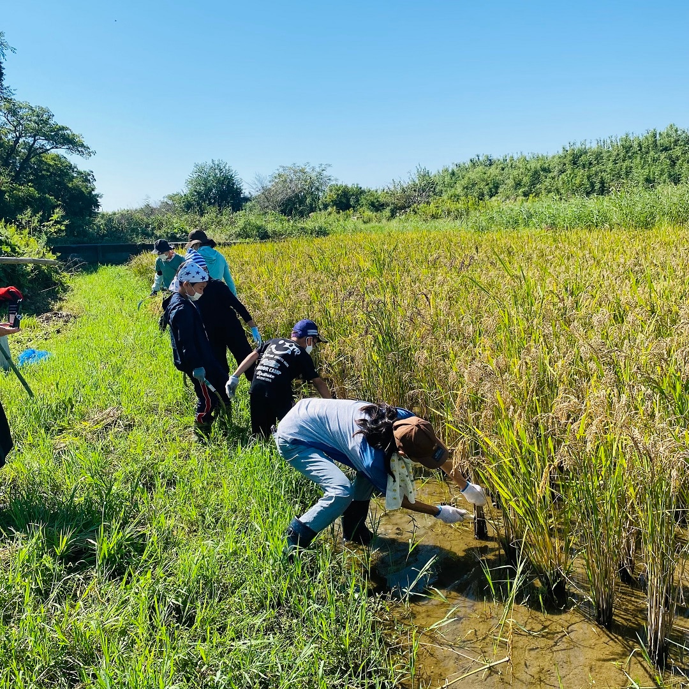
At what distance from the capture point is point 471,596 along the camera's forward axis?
8.51 ft

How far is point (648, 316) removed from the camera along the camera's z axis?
12.2ft

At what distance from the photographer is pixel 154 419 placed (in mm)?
4504

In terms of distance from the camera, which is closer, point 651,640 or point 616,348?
point 651,640

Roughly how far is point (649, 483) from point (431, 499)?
175 cm

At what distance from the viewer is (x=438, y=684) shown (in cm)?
210

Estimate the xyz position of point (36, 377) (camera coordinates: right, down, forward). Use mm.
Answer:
(-3509, 374, 5762)

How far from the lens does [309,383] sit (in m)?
5.11

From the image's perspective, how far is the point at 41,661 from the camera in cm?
201

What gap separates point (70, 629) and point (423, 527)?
1.97 meters

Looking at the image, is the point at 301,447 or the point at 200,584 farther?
the point at 301,447

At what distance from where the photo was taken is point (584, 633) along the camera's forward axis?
227cm

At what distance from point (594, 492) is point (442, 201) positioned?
25.4 meters

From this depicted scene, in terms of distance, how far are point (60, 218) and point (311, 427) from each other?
97.9 feet

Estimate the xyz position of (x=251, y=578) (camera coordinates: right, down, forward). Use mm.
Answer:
(-447, 1129, 2439)

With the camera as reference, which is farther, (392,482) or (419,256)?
(419,256)

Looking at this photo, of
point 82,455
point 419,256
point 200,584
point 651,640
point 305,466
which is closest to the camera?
point 651,640

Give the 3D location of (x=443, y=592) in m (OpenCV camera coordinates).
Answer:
(0.52, 1.30, 2.66)

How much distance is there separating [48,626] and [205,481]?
1245 millimetres

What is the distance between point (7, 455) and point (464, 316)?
11.9 ft

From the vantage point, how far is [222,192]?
37781 mm

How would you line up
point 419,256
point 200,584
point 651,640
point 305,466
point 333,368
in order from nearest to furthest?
point 651,640, point 200,584, point 305,466, point 333,368, point 419,256

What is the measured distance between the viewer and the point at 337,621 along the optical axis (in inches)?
90.2
